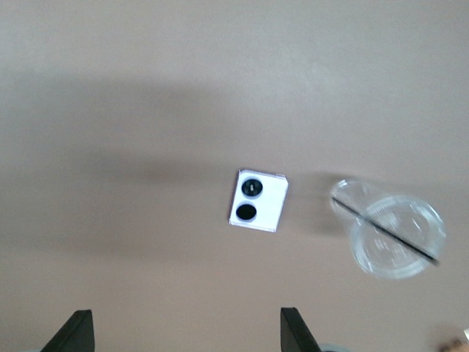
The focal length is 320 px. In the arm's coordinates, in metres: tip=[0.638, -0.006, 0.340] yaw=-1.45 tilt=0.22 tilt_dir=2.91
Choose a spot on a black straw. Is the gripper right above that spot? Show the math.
Black straw: at (413, 247)
Where the gripper would land: (215, 168)
Offset right in the picture: about 0.213 m
Offset up in the picture: about -0.046 m
Picture right, in the arm's axes = (cos(yaw), sin(yaw)) = (cos(-1.45), sin(-1.45)) = (0.121, -0.993)
Picture up, in the arm's axes = (-sin(yaw), cos(yaw)) = (0.993, 0.121)
Move = offset right * picture right + offset up * picture up = 0.213 * (0.121, -0.993) + (-0.046) * (0.993, 0.121) = (-0.020, -0.217) m
Target = tip + move = (0.638, -0.006) + (-0.020, -0.217) = (0.618, -0.223) m
Distance to move = sqrt((-0.020)^2 + (-0.217)^2) = 0.218 m
Lined up (within 0.02 m)? 0.218 >= 0.02, so no
